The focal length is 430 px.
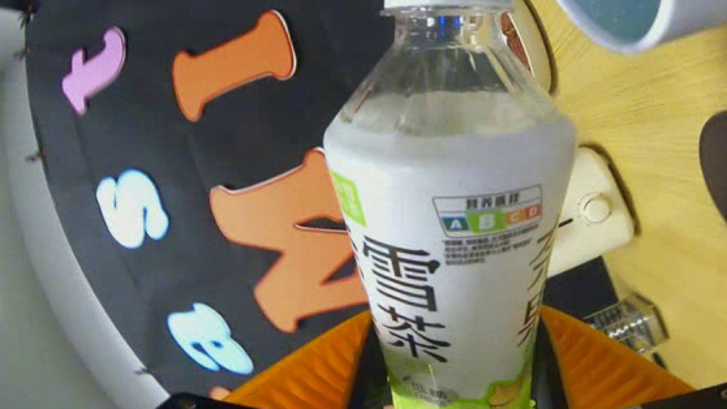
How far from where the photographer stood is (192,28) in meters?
0.831

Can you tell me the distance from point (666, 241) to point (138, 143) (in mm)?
1041

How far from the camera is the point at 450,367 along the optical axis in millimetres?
109

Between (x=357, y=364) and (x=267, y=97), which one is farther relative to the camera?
(x=267, y=97)

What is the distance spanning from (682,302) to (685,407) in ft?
1.166

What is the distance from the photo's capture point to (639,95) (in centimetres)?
24.7

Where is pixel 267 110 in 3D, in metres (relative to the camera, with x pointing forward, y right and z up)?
(0.790, -0.189, 0.198)

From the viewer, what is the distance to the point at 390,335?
4.46 inches

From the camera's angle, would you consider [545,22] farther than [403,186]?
Yes

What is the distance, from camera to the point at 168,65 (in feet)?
2.837

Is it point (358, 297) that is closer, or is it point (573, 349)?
point (573, 349)

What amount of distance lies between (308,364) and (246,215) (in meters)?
0.752

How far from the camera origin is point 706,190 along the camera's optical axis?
20.8 cm

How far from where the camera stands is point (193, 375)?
1.055m

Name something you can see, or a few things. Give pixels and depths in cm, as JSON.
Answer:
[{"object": "bottle", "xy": [448, 218], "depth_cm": 8.0}]

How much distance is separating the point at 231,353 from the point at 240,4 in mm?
904

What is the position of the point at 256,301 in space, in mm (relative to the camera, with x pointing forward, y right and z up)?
(886, -237, -244)

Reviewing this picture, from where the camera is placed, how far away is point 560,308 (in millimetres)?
715
